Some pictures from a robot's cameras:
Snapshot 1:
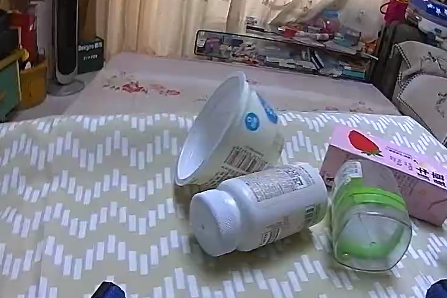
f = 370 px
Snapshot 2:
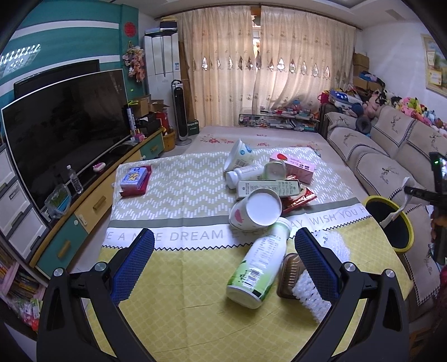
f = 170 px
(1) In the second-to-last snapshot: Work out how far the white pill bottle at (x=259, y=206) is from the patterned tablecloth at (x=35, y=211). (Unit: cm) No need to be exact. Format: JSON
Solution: {"answer_cm": 15}
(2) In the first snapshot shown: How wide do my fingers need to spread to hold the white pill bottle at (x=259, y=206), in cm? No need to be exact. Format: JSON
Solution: {"answer_cm": 4}
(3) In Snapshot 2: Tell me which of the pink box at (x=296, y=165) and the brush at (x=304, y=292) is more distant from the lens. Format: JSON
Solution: {"answer": "pink box"}
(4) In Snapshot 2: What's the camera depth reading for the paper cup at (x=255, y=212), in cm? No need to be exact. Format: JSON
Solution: {"answer_cm": 23}
